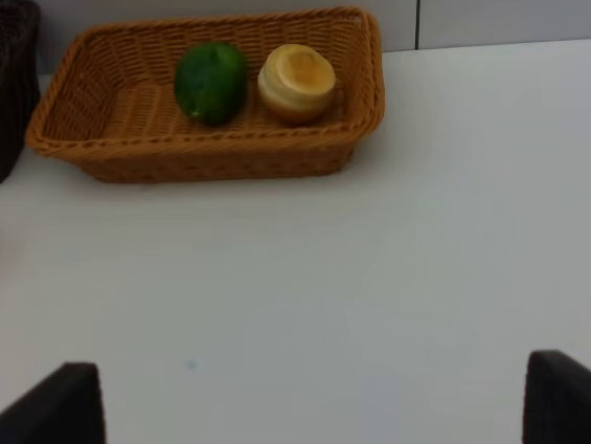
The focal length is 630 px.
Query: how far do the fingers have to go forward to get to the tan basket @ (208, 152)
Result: 37.9 centimeters.
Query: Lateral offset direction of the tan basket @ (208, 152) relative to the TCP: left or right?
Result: Left.
